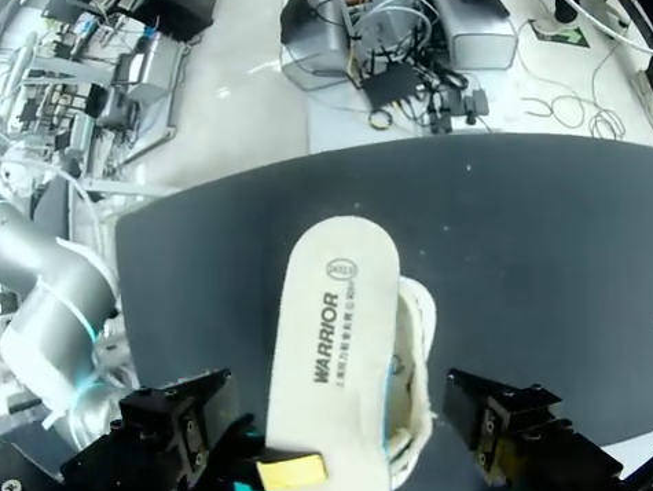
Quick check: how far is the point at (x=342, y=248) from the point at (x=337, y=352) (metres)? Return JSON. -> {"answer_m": 0.057}
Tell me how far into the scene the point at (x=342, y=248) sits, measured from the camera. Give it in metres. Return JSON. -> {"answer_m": 0.160}
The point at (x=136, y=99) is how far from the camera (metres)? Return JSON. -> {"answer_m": 1.413}
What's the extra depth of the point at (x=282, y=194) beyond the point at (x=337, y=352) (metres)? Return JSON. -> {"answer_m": 0.196}
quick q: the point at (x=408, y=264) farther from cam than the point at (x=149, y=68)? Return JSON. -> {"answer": false}
